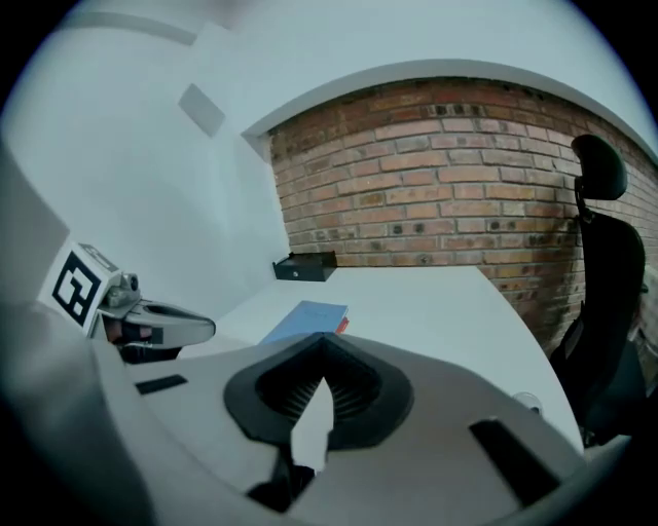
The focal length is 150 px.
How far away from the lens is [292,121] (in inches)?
21.60

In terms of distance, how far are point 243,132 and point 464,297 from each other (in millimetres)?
966

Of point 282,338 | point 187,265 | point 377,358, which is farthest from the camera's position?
point 187,265

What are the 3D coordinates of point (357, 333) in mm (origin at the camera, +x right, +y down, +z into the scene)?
(62, 157, 310)

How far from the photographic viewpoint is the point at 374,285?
0.492 m

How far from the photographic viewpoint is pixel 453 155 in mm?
382

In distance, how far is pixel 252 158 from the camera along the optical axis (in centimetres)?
57.2

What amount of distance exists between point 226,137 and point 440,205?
2.798 ft

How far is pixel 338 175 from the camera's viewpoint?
56.6 centimetres

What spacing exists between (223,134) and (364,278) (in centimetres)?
79.5

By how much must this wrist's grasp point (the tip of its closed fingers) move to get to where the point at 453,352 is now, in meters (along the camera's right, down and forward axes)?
(0.227, 0.110, 0.097)

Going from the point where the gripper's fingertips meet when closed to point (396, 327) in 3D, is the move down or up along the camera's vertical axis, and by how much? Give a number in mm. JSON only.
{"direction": "down", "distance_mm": 91}

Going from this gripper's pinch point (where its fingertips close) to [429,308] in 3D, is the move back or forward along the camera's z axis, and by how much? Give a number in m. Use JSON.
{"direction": "forward", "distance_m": 0.221}

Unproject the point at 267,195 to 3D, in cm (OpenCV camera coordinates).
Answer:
(-27.4, -29.3, 65.6)

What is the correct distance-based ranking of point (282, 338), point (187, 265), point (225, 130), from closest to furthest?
1. point (282, 338)
2. point (187, 265)
3. point (225, 130)

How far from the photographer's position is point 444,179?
1.390ft

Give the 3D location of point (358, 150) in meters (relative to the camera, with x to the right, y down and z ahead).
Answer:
(0.112, -0.407, 0.505)

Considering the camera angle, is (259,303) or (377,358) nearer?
(377,358)

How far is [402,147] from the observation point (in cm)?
44.3

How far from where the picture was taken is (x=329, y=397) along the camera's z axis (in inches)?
7.45

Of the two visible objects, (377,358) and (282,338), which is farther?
(282,338)

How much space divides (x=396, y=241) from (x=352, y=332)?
39.4 cm

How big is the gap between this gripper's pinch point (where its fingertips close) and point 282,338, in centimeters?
25.7

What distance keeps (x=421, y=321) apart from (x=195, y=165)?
0.802 metres

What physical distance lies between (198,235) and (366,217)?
1.949 feet

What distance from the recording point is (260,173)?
61.5 centimetres
